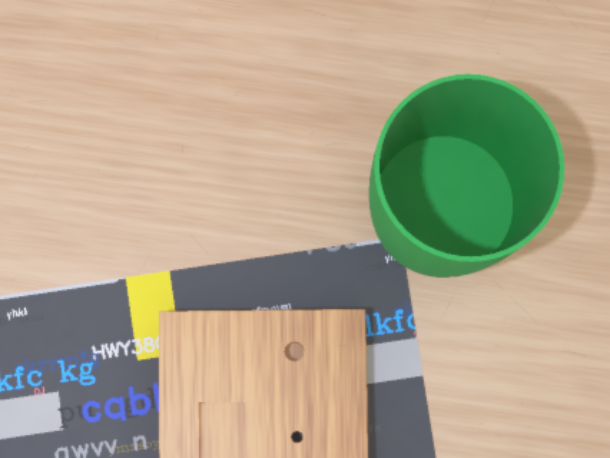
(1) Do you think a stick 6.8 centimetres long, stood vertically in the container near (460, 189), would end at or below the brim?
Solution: Yes
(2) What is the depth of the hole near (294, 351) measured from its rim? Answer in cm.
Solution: 1.1 centimetres
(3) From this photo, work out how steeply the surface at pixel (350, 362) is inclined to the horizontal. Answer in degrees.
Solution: 0 degrees
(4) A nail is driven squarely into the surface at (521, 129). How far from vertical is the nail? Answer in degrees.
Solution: 88 degrees
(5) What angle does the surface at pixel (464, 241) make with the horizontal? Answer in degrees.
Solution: 0 degrees
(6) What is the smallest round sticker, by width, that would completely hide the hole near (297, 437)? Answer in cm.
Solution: 0.7 centimetres
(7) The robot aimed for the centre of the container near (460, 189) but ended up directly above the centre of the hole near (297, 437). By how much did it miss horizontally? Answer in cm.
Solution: 17.3 centimetres
